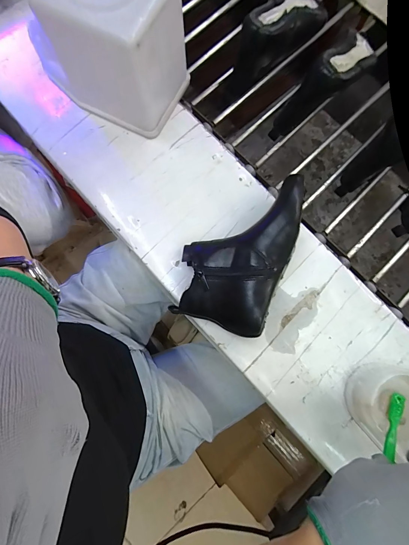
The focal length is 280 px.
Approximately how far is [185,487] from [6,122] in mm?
1371

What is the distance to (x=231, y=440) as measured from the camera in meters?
0.842

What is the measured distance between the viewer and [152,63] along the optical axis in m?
0.374

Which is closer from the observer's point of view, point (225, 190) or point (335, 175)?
point (225, 190)

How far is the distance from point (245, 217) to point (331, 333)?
0.741 feet

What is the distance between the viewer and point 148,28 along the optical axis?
0.338 metres

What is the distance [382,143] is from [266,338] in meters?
0.371

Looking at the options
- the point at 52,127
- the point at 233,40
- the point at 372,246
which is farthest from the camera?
the point at 372,246

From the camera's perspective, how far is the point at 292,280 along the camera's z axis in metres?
0.436

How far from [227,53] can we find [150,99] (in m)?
0.245

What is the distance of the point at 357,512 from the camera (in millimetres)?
237

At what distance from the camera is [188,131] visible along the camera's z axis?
0.479 m

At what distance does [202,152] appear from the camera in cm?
47.2

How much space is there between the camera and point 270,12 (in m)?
0.478

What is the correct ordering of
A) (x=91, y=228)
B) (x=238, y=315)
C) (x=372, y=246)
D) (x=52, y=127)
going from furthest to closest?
1. (x=91, y=228)
2. (x=372, y=246)
3. (x=52, y=127)
4. (x=238, y=315)

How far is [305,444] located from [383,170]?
476 millimetres

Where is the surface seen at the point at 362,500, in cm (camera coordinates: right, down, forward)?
(13.7, 19.7, 24.0)

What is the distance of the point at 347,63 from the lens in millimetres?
451

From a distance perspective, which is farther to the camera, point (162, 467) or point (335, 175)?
point (335, 175)

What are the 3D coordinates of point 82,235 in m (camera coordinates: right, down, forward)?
(-0.545, -0.165, 1.247)

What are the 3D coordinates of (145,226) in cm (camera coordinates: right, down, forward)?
(-9.5, -7.5, 44.9)

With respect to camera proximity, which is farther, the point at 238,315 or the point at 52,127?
the point at 52,127

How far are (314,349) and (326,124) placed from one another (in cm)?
59.9
